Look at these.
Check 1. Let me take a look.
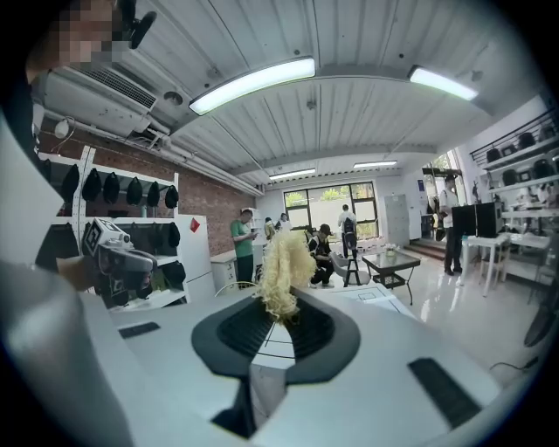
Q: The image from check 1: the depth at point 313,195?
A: Roughly 4.81 m.
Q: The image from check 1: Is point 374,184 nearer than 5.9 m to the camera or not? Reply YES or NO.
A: YES
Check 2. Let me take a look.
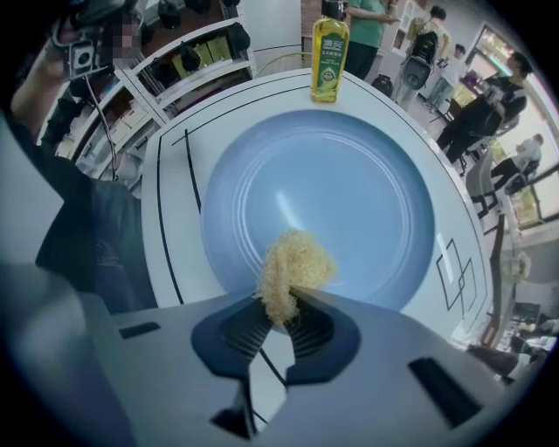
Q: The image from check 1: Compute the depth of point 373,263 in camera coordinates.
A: About 1.44 m from the camera.
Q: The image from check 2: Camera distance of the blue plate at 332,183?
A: About 0.15 m from the camera.
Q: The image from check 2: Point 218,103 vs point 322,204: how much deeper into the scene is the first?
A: It's 0.09 m deeper.
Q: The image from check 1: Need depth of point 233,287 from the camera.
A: Around 2.27 m.
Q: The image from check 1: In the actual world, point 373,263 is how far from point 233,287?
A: Somewhere around 2.34 m.
